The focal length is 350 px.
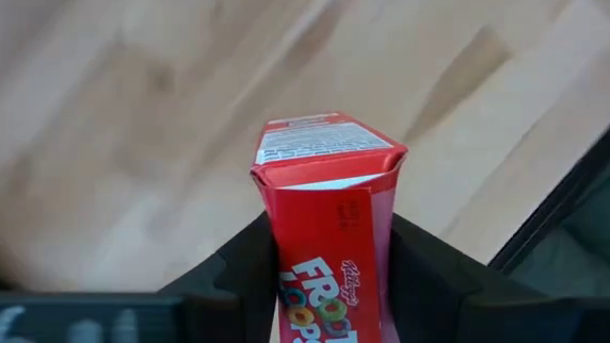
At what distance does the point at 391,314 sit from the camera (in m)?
0.090

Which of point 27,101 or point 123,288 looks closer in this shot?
point 27,101

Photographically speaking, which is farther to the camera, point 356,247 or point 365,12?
point 365,12

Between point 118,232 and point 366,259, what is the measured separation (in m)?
0.213

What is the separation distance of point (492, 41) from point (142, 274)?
0.305 m

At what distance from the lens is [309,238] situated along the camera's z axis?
81 mm

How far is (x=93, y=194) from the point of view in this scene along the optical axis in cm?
23.1

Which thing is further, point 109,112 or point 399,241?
point 109,112

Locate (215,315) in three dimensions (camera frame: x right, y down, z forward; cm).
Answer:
(-1.2, 1.9, 4.5)

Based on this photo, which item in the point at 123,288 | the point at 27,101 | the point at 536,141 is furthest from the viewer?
the point at 536,141

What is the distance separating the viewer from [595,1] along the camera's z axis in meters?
0.258

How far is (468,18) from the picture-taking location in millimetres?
247

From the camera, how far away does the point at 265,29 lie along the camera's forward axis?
22.9cm

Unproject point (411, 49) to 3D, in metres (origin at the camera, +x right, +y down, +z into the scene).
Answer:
(0.075, -0.087, 0.245)

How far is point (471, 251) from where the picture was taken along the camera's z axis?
0.919ft

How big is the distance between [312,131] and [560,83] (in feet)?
0.819

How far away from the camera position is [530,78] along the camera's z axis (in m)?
0.261

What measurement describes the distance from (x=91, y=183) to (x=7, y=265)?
3.16 inches

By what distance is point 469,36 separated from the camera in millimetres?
249

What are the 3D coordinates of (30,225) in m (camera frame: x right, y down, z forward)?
(-0.185, 0.036, 0.228)

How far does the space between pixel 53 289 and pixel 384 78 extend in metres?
0.275

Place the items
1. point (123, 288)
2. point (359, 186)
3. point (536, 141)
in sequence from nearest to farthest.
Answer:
point (359, 186) → point (123, 288) → point (536, 141)
